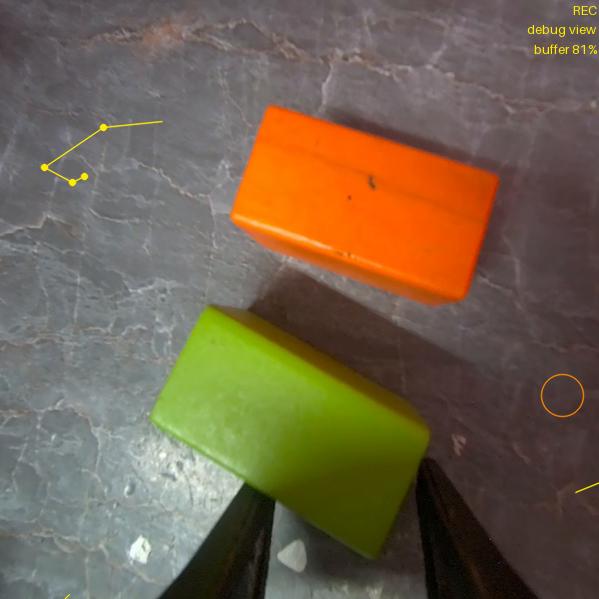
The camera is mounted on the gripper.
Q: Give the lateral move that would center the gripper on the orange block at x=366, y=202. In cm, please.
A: 0.5 centimetres right
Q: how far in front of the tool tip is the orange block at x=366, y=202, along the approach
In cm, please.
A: roughly 1.8 centimetres
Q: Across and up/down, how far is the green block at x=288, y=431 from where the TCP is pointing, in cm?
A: 1.3 centimetres left; 2.7 centimetres up
